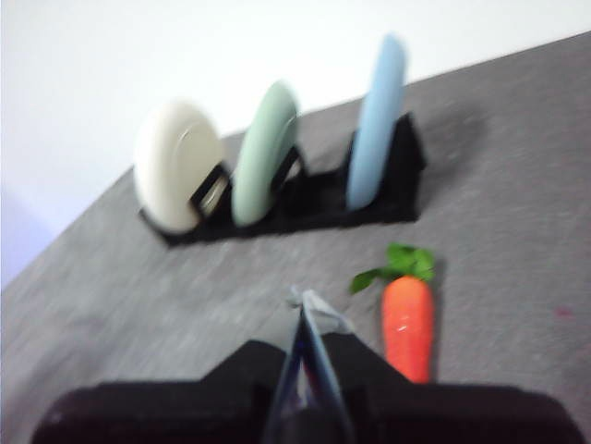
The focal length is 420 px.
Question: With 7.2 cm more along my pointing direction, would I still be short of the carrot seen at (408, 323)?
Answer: yep

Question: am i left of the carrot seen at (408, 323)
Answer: yep

